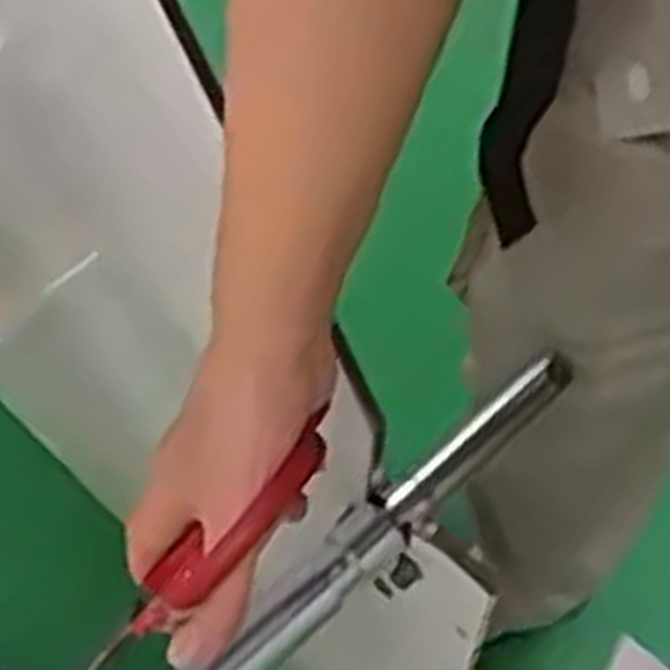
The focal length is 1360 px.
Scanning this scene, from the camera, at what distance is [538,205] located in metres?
0.665

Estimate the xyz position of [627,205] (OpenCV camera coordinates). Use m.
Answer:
(0.136, -0.060, 0.648)

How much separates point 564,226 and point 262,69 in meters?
0.271

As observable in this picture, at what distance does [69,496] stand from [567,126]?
0.792m

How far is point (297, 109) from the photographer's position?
1.448 feet

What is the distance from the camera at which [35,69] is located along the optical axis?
4.398ft

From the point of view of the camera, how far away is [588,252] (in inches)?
26.74

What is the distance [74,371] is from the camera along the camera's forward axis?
42.73 inches

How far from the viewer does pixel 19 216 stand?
4.298 feet

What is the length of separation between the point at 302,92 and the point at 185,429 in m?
0.148

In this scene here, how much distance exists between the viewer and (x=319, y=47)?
435 mm

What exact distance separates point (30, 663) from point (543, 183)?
0.792 metres

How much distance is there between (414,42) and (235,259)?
0.303 feet

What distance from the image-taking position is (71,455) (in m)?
1.097

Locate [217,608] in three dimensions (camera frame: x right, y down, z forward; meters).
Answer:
(-0.042, 0.099, 0.486)

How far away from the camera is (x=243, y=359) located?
472mm

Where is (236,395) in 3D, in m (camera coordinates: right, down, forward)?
(-0.035, 0.021, 0.476)
